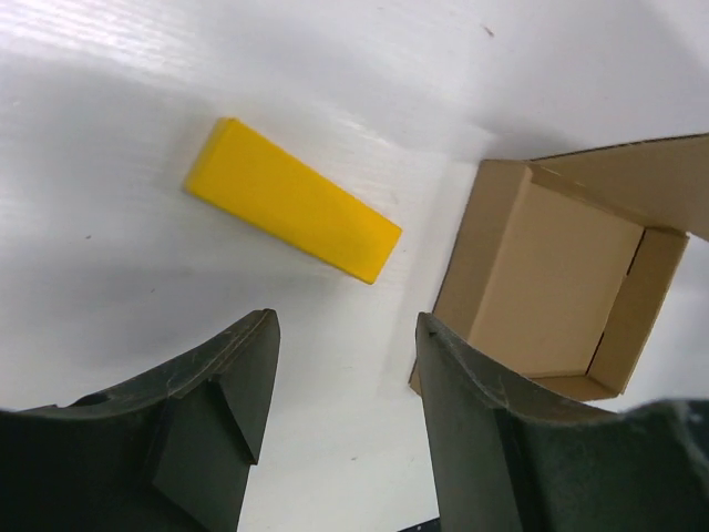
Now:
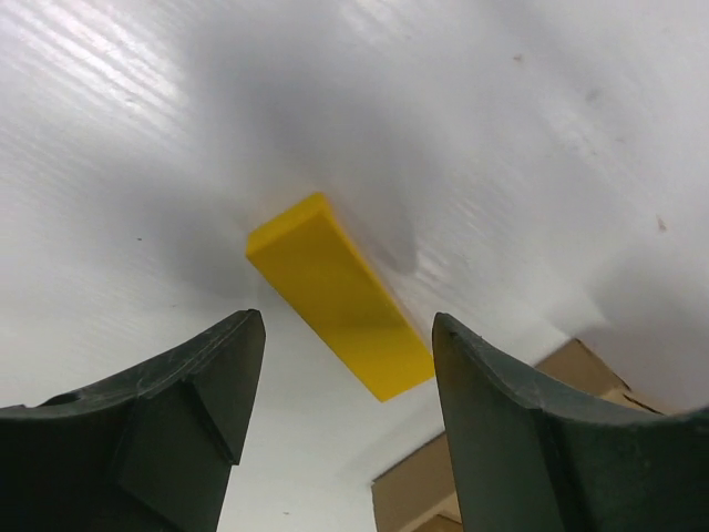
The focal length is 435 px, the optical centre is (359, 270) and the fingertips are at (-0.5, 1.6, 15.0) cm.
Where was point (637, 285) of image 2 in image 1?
[498, 92]
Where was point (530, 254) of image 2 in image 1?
[412, 102]
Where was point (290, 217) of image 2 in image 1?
[212, 146]
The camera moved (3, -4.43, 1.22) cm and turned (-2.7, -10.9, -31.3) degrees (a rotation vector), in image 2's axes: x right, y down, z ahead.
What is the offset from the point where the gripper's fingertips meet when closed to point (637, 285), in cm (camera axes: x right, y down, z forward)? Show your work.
In image 1: (498, 92)
Lens distortion: small
Without the rotation = (498, 92) rotated by (2.7, 10.9, 31.3) degrees = (686, 183)
Shift in y = 183 - 285 = -102 px
Pixels from centre = 183 - 270 = -87 px
Depth = (focal length × move down - pixels from centre × move ahead) / shift = (435 × (-4.43) - (-87) × 1.22) / (-102) = (-1927.05 - (-106.14)) / (-102) = -1820.91 / (-102) = 17.9 cm
Right of the camera = (x - centre x) × depth / focal length = (637 - 359) × 17.9 / 435 = 11.4 cm
Down from the camera = (y - centre y) × depth / focal length = (285 - 270) × 17.9 / 435 = 0.6 cm
From the fingertips = (right, down, depth) - fingertips = (11.4, 0.6, 17.9) - (-0.5, 1.6, 15.0) = (11.9, -1.0, 2.9) cm
Would closing now pinch that exact spot? no
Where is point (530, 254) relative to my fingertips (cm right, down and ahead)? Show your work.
In image 1: (412, 102)
Lens distortion: small
Without the rotation = (412, 102) rotated by (2.7, 10.9, 31.3) degrees = (591, 147)
Shift in y = 147 - 254 = -107 px
Pixels from centre = 147 - 270 = -123 px
Depth = (focal length × move down - pixels from centre × move ahead) / shift = (435 × (-4.43) - (-123) × 1.22) / (-107) = (-1927.05 - (-150.06)) / (-107) = -1776.99 / (-107) = 16.6 cm
Right of the camera = (x - centre x) × depth / focal length = (530 - 359) × 16.6 / 435 = 6.5 cm
Down from the camera = (y - centre y) × depth / focal length = (254 - 270) × 16.6 / 435 = -0.6 cm
From the fingertips = (right, down, depth) - fingertips = (6.5, -0.6, 16.6) - (-0.5, 1.6, 15.0) = (7.0, -2.2, 1.6) cm
Would closing now pinch that exact spot? no
